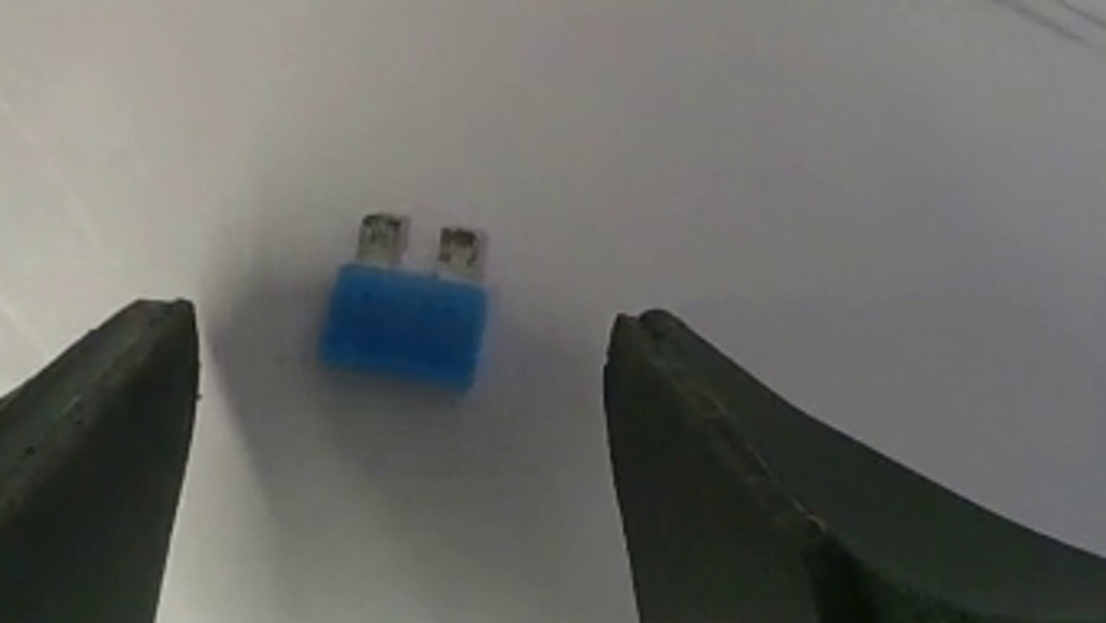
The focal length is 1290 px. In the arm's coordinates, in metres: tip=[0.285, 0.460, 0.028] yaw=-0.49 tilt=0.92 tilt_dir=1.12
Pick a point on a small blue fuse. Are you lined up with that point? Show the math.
Small blue fuse: pixel (402, 324)
Where the gripper would land, going straight down: (381, 326)
Offset right in the picture ≈ 0.002 m
Offset up in the picture ≈ 0.000 m
Picture right, in the arm's axes = (cos(yaw), sin(yaw)) = (cos(-0.49), sin(-0.49)) = (0.882, -0.471)
Picture up, in the arm's axes = (-sin(yaw), cos(yaw)) = (0.471, 0.882)
Move = offset right × picture right + offset up × picture up = 0.002 × (0.882, -0.471) + 0.000 × (0.471, 0.882) = (0.002, -0.001) m
Target = tip + move = (0.285, 0.460) + (0.002, -0.001) = (0.287, 0.459) m
Distance to move = √(0.002² + (-0.001)²) = 0.002 m
Lined up (within 0.02 m)? 0.002 < 0.02, so yes
